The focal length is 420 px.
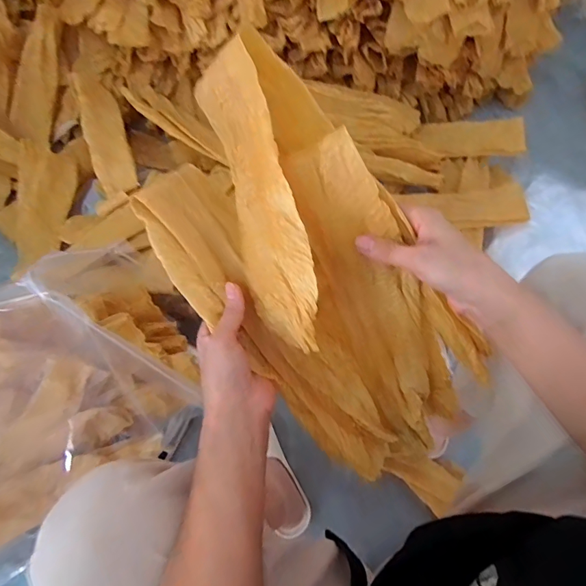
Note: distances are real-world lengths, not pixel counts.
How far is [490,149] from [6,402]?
0.971 meters

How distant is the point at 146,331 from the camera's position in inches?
26.09

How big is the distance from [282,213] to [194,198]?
0.315ft

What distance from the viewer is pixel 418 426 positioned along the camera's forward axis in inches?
16.77

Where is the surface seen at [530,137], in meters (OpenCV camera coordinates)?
(0.618, -0.405, 1.027)

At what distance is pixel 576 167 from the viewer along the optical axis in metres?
0.989

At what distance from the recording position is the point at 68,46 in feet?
3.087

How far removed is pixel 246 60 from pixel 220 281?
0.595ft

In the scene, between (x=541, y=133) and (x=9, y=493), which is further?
(x=541, y=133)

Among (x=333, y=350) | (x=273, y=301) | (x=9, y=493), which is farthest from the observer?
(x=9, y=493)

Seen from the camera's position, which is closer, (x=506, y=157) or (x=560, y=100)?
(x=506, y=157)

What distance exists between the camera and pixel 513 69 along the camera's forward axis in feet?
2.985

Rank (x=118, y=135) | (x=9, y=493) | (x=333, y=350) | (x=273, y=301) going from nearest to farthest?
(x=273, y=301)
(x=333, y=350)
(x=9, y=493)
(x=118, y=135)

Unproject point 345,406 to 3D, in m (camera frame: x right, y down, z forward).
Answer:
(0.054, 0.114, 0.419)

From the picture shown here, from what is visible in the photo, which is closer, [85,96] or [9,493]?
[9,493]

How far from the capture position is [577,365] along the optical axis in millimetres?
305

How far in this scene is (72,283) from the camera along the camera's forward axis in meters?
0.668

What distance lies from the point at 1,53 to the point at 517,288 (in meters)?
1.064

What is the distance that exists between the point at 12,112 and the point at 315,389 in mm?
899

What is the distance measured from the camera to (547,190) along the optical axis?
87.2cm

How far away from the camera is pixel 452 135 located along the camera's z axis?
886 millimetres

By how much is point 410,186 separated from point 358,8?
356 millimetres

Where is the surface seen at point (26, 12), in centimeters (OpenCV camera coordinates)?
(-58.8, -62.3, 94.1)
